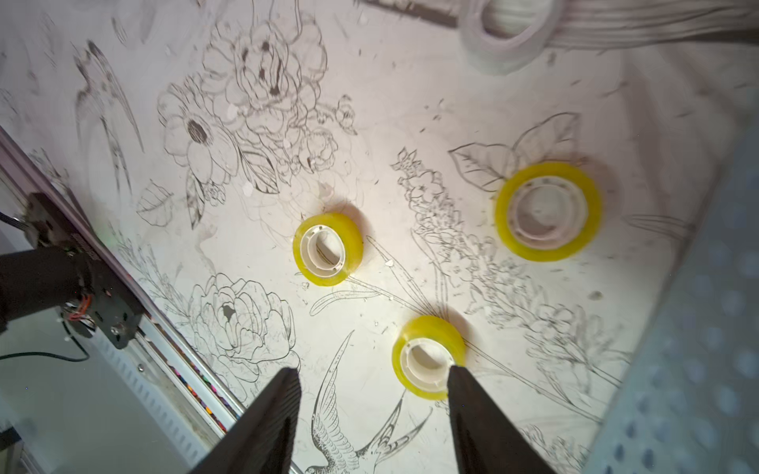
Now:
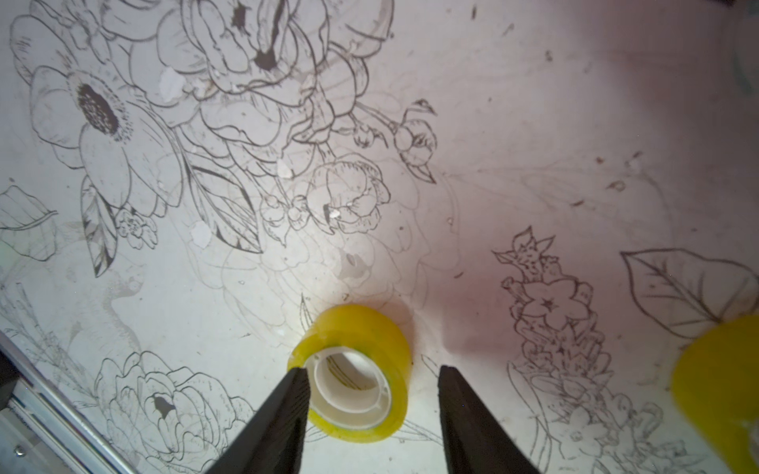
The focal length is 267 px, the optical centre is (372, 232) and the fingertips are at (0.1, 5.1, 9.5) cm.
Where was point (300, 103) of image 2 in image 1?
[291, 108]
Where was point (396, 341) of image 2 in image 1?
[350, 225]
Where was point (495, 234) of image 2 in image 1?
[389, 155]
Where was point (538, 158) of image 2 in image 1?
[399, 111]
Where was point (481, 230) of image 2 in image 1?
[382, 154]
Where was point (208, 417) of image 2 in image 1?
[254, 313]
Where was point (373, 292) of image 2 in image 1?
[336, 202]
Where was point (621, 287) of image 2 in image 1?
[453, 170]
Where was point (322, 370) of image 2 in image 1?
[312, 248]
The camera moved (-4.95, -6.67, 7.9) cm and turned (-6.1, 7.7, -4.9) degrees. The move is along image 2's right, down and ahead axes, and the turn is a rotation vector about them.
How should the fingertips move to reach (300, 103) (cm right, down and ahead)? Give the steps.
Match in image 1: (291, 108)
Lens distortion: small, but non-square pixels can throw off triangulation
Estimated depth: about 9.5 cm
Right of the camera: about -2.6 cm
Down from the camera: about -4.3 cm
From the fingertips = (right, down, depth) - fingertips = (-2.6, -4.3, 9.5) - (0.1, 5.1, 9.5) = (-2.7, -9.4, 0.0) cm
Would the fingertips close on that exact spot? no
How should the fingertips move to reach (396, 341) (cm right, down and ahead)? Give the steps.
Match in image 1: (350, 225)
Lens distortion: small
Without the rotation = (350, 225) rotated by (6.1, -7.7, 4.9) degrees = (315, 192)
Shift in y = 192 - 341 = -149 px
Pixels from centre = 192 - 232 = -40 px
Depth = (focal length * move down - pixels from centre * move ahead) / shift = (267 * (-6.67) - (-40) * 7.9) / (-149) = (-1780.89 - (-316)) / (-149) = -1464.89 / (-149) = 9.8 cm
Right of the camera: about 0.9 cm
Down from the camera: about 3.7 cm
From the fingertips = (right, down, depth) - fingertips = (0.9, 3.7, 9.8) - (0.1, 5.1, 9.5) = (0.8, -1.4, 0.3) cm
Would the fingertips close on that exact spot? maybe
